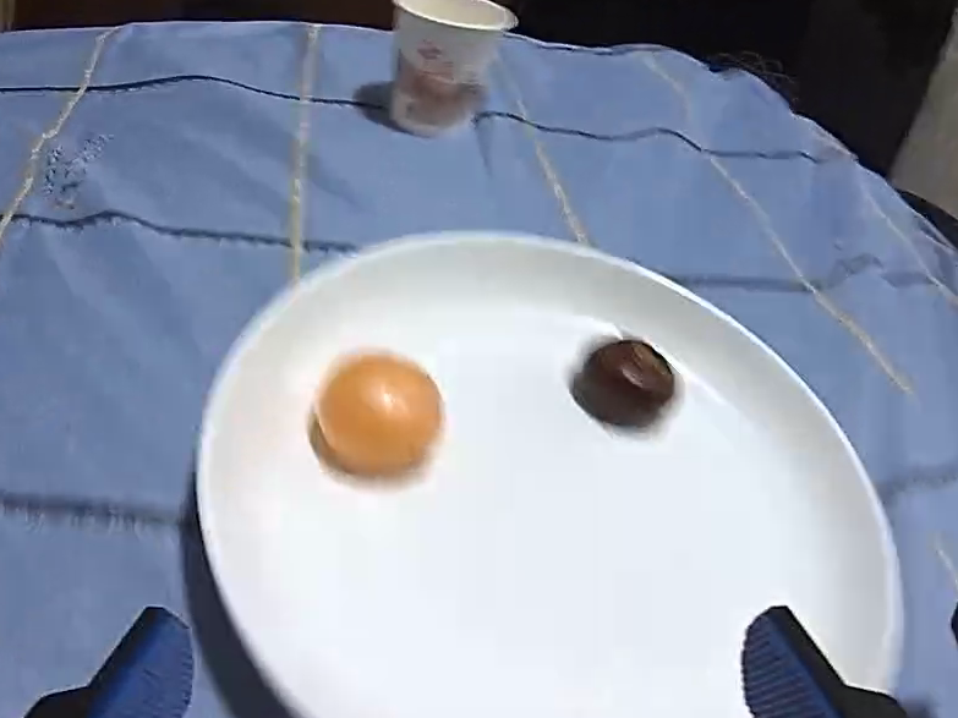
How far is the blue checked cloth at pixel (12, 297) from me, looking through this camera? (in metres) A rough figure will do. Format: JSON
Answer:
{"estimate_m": 0.29}
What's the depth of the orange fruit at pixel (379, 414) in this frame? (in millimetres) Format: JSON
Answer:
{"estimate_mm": 252}
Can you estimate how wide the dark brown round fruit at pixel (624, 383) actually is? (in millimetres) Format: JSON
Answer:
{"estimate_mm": 39}
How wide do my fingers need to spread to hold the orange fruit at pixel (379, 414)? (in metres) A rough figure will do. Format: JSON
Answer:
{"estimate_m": 0.04}
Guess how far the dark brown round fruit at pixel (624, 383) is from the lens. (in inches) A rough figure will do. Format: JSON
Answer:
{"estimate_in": 12}
